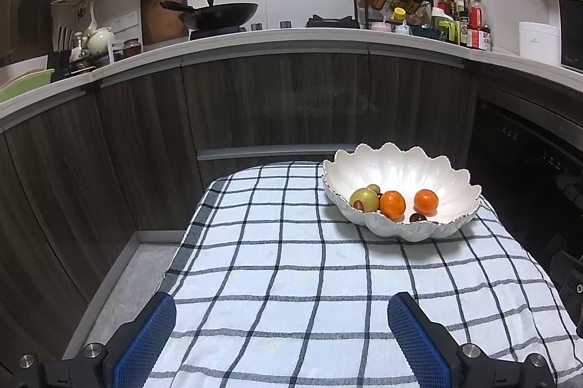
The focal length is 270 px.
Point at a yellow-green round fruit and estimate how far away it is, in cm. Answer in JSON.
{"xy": [364, 199], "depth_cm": 40.6}
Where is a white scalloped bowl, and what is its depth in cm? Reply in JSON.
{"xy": [400, 171], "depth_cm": 52.2}
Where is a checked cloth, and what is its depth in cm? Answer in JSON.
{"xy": [285, 294], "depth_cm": 31.9}
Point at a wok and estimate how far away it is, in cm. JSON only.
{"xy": [219, 15], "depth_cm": 77.8}
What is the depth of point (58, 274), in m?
0.614
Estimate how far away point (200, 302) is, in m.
0.309
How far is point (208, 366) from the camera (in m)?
0.238
